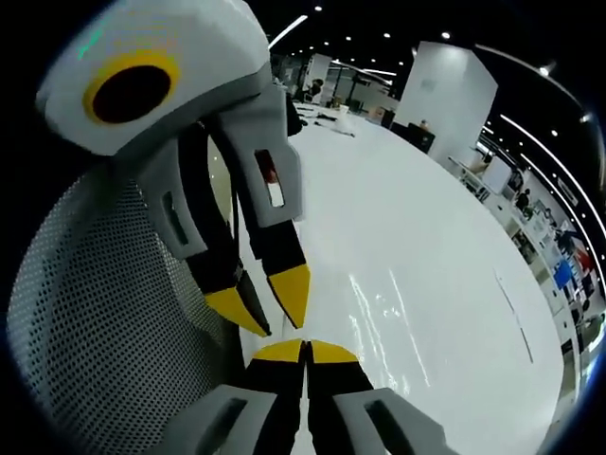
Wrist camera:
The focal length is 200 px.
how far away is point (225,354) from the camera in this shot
Approximately 15.0 centimeters
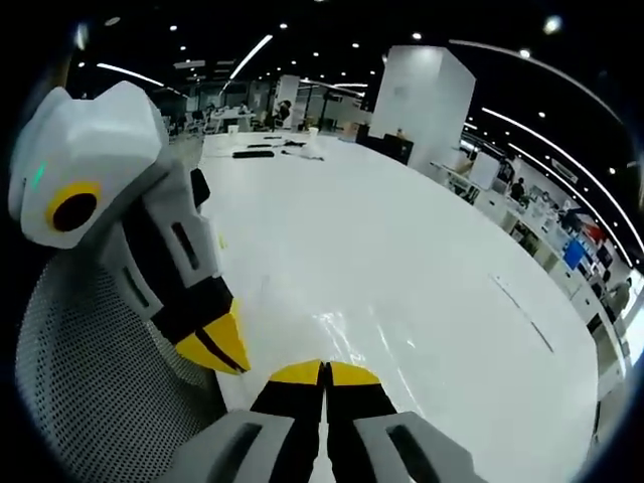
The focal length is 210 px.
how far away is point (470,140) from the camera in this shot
Approximately 327.2 centimeters
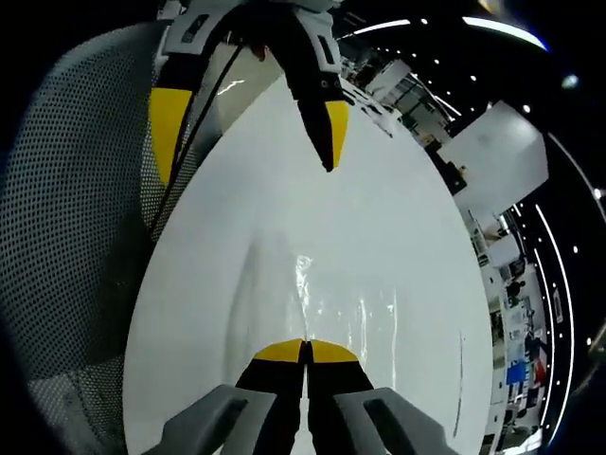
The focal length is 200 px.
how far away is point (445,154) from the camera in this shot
Approximately 197.4 centimeters
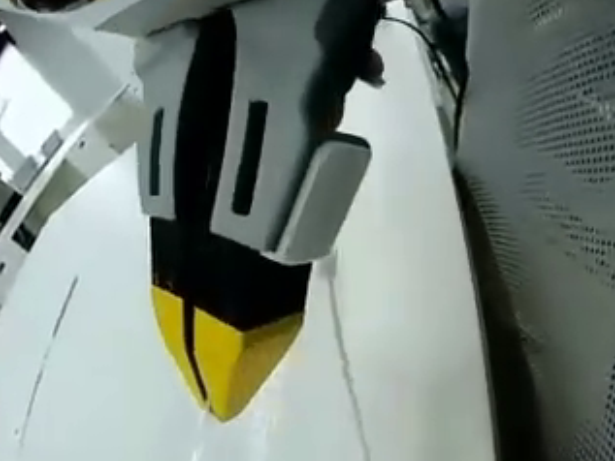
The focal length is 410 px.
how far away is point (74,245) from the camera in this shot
Approximately 74.6 centimeters
